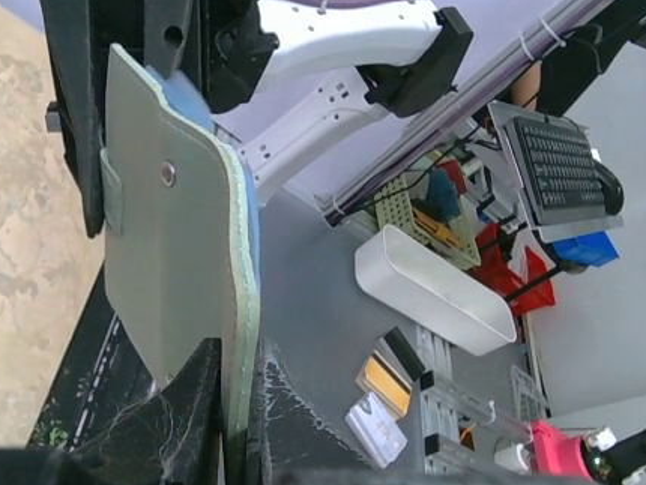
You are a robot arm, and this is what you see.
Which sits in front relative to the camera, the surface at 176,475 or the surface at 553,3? The surface at 176,475
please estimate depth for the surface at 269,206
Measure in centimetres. Around 94.9 cm
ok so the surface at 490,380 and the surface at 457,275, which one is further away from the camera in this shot The surface at 490,380
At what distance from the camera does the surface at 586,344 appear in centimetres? Around 301.7 cm
